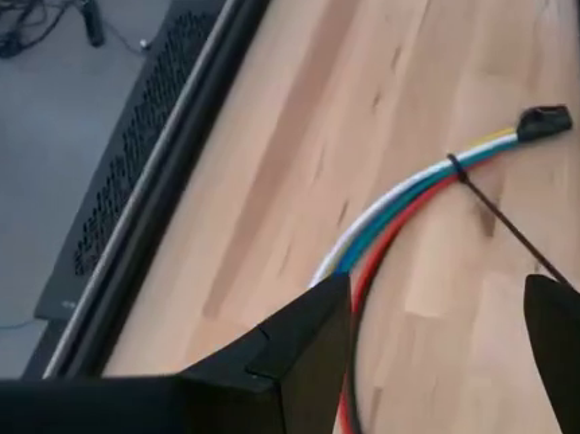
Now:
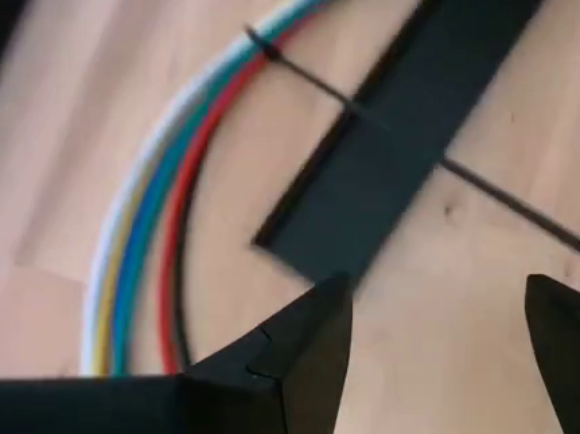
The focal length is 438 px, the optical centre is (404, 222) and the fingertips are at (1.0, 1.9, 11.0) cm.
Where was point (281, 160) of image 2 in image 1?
[446, 260]
